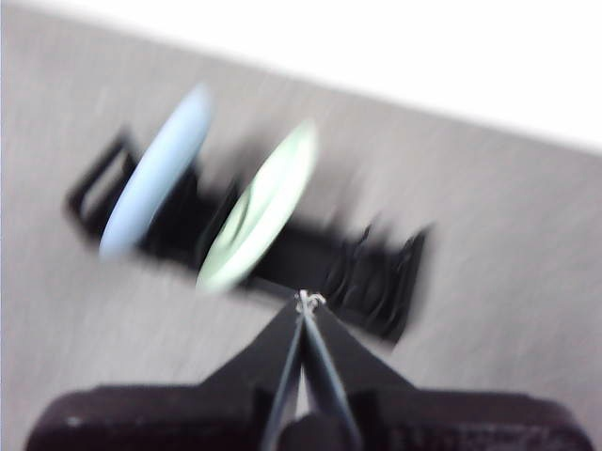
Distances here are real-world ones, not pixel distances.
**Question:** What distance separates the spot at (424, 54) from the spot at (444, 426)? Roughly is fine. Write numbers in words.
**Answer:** sixty-seven centimetres

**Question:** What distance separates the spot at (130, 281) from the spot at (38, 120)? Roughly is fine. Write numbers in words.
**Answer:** thirty-four centimetres

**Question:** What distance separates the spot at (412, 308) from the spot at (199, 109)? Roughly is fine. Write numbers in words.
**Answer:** thirty-three centimetres

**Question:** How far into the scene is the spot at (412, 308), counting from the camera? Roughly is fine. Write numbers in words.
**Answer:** fifty-one centimetres

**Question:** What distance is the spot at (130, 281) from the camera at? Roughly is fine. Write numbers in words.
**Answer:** fifty-one centimetres

